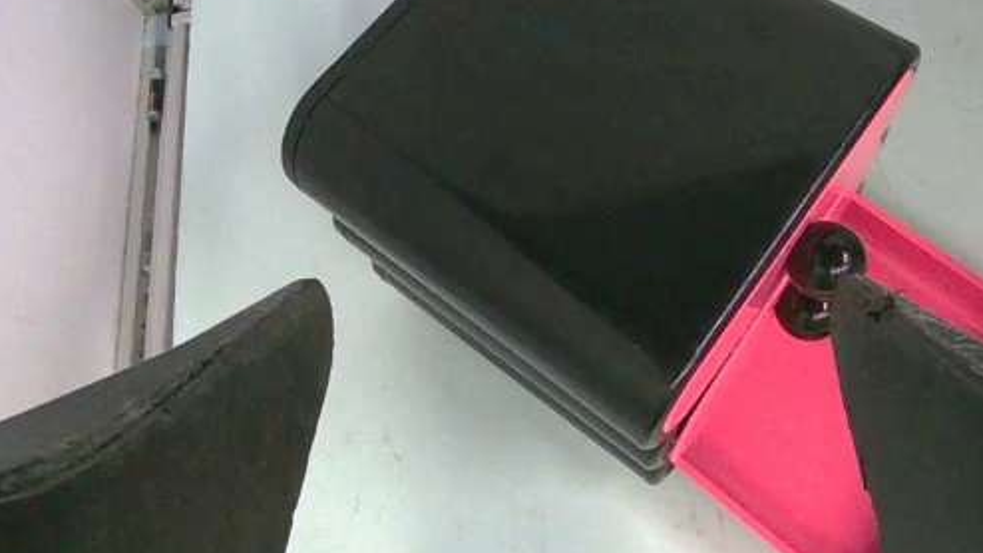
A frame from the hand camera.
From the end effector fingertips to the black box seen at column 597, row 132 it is 18.8cm.
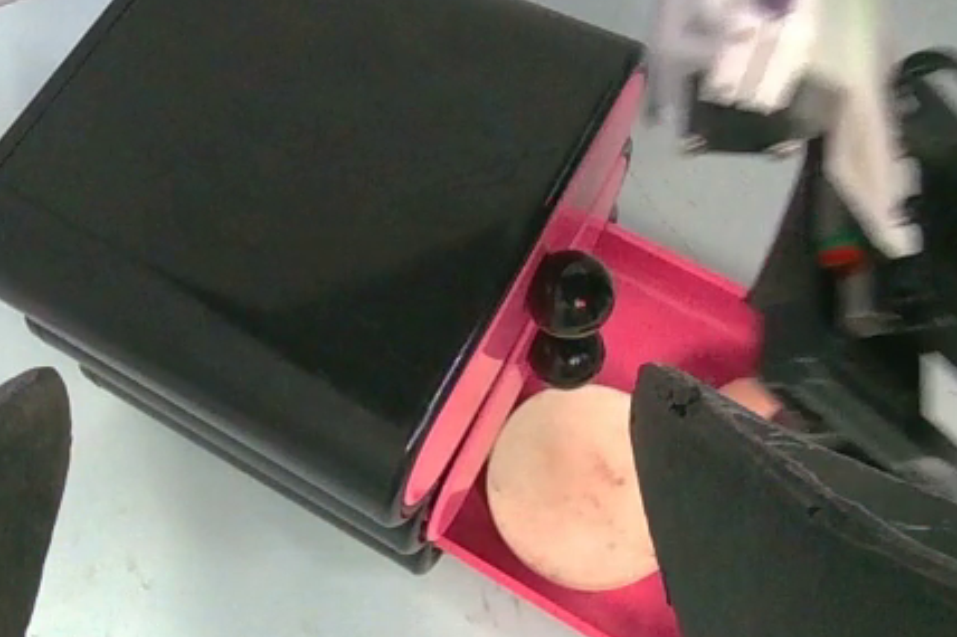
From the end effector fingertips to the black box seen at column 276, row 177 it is 19.7cm.
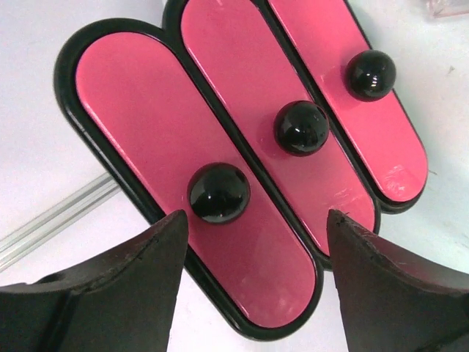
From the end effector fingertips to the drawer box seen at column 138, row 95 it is 8.0cm.
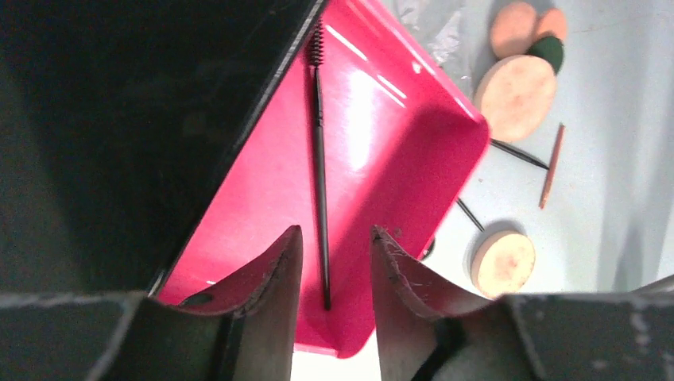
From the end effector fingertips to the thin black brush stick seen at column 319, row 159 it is 5.8cm.
